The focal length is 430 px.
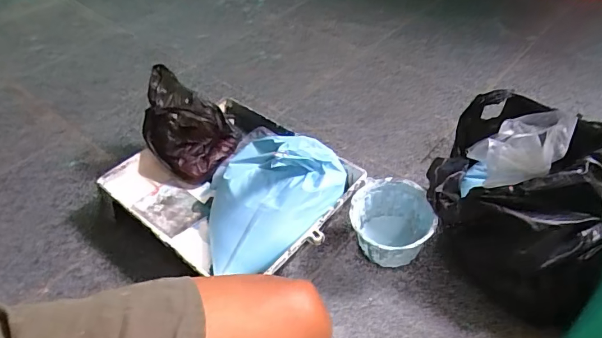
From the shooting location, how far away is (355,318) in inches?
23.54

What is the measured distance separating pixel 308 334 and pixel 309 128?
20.69 inches

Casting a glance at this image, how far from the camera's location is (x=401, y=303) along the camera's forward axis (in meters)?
0.607

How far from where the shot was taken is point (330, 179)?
2.197ft

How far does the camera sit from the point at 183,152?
0.768m

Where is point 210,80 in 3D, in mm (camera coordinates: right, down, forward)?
(-208, -203, 1006)

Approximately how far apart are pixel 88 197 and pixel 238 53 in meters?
0.505

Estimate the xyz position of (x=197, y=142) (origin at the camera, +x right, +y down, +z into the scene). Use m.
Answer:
(-0.187, -0.047, 0.785)

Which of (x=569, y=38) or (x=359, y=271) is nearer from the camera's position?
(x=359, y=271)

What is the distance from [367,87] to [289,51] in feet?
0.833

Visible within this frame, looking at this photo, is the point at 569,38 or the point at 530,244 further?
the point at 569,38

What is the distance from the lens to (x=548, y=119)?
562 millimetres

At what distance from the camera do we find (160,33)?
1.186 m

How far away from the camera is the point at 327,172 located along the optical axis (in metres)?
0.672

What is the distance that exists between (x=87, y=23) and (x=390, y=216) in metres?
1.118

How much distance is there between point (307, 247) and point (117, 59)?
0.794m

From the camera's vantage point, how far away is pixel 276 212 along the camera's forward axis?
25.06 inches

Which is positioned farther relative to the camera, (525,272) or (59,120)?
(59,120)

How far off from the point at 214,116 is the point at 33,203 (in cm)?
36.5

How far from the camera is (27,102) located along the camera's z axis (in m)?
1.051

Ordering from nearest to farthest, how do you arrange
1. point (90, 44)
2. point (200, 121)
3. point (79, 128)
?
point (200, 121) < point (79, 128) < point (90, 44)

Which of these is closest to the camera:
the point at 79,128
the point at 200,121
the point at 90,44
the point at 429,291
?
the point at 429,291

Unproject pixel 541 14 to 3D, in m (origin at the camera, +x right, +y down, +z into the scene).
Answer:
(0.670, -0.430, 1.186)
